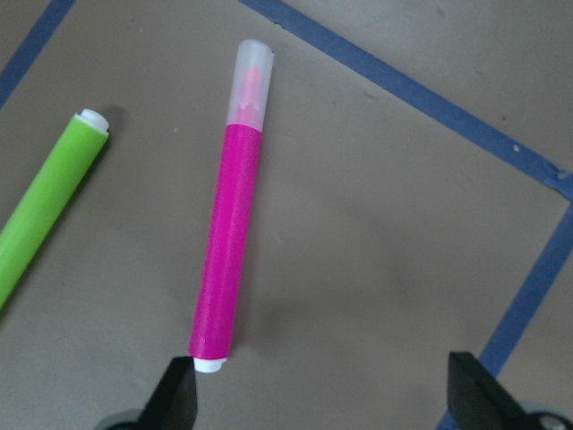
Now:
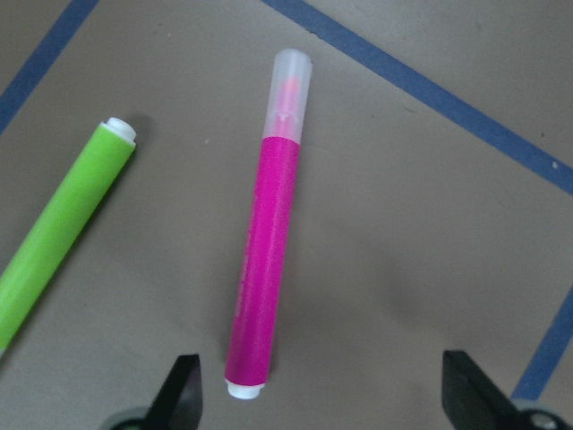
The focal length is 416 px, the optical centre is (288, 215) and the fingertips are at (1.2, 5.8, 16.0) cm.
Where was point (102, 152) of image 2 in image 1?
[76, 142]
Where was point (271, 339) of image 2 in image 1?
[233, 315]
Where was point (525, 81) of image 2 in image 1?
[486, 66]
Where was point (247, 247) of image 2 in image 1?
[210, 231]
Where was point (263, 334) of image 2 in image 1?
[224, 310]
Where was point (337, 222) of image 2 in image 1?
[300, 206]
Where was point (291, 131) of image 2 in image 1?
[252, 119]
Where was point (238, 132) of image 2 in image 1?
[205, 120]
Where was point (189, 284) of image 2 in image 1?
[160, 265]
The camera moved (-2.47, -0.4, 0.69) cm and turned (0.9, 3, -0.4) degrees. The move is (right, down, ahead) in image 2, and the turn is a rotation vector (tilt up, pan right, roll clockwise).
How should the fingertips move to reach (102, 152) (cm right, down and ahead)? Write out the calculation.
In image 1: (76, 142)
Lens distortion: small
Corrected for the turn = (76, 142) rotated by (-0.9, -3, 0.4) degrees = (49, 145)
Disparity in x = 49 - 102 = -53 px
Pixels from centre = 49 - 288 = -239 px
Depth = (focal length * move right - pixels from centre * move ahead) / disparity = (416 * (-2.47) - (-239) * 0.69) / (-53) = (-1027.52 - (-164.91)) / (-53) = -862.61 / (-53) = 16.3 cm
Right of the camera = (x - centre x) * depth / focal length = (102 - 288) * 16.3 / 416 = -7.3 cm
Down from the camera = (y - centre y) * depth / focal length = (152 - 215) * 16.3 / 416 = -2.5 cm
Offset = (right, down, depth) - fingertips = (-7.3, -2.5, 16.3) - (1.2, 5.8, 16.0) = (-8.5, -8.3, 0.3) cm
Between the fingers? no
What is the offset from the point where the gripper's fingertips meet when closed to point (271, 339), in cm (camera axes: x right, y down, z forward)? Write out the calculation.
In image 1: (233, 315)
Lens distortion: small
Corrected for the turn = (233, 315) rotated by (-0.9, -3, 0.4) degrees = (210, 322)
Disparity in x = 210 - 271 = -61 px
Pixels from centre = 210 - 288 = -78 px
Depth = (focal length * move right - pixels from centre * move ahead) / disparity = (416 * (-2.47) - (-78) * 0.69) / (-61) = (-1027.52 - (-53.82)) / (-61) = -973.7 / (-61) = 16.0 cm
Right of the camera = (x - centre x) * depth / focal length = (271 - 288) * 16.0 / 416 = -0.7 cm
Down from the camera = (y - centre y) * depth / focal length = (339 - 215) * 16.0 / 416 = 4.8 cm
Offset = (right, down, depth) - fingertips = (-0.7, 4.8, 16.0) - (1.2, 5.8, 16.0) = (-1.9, -1.0, 0.0) cm
Between the fingers? maybe
